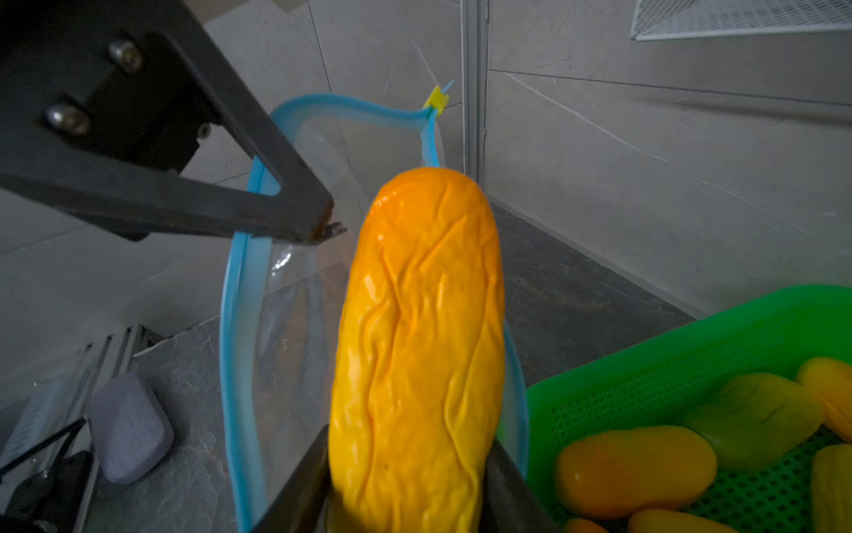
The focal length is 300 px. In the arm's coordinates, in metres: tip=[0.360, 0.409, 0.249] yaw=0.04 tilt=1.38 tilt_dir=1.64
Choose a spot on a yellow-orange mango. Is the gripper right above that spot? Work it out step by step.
Yellow-orange mango: at (419, 346)
Where the gripper would land: (413, 437)
Gap right in the picture ≈ 0.006 m
Gap up in the picture ≈ 0.001 m
Picture right, in the arm's axes = (cos(yaw), sin(yaw)) = (cos(0.04), sin(0.04)) = (0.999, 0.040)
Picture up, in the arm's axes = (-sin(yaw), cos(yaw)) = (-0.040, 0.999)
Move = gap right × picture right + gap up × picture up = 0.006 × (0.999, 0.040) + 0.001 × (-0.040, 0.999) = (0.006, 0.001) m
Goal = tip + move = (0.360, 0.409) + (0.006, 0.001) = (0.366, 0.410) m
Length of the move = √(0.006² + 0.001²) = 0.006 m
Lined up (within 0.02 m)? 0.006 < 0.02, so yes
